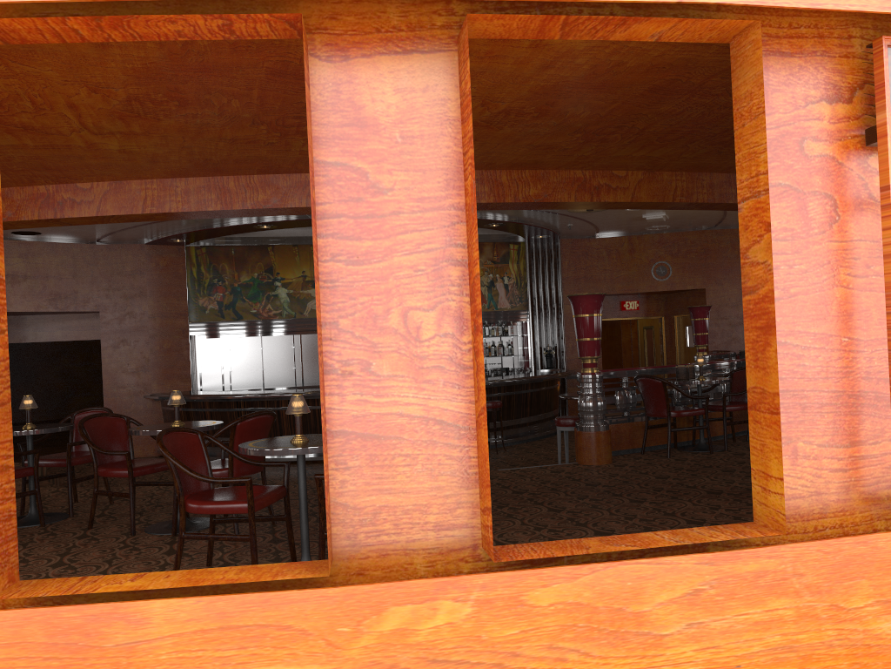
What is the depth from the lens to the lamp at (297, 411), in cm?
412.5
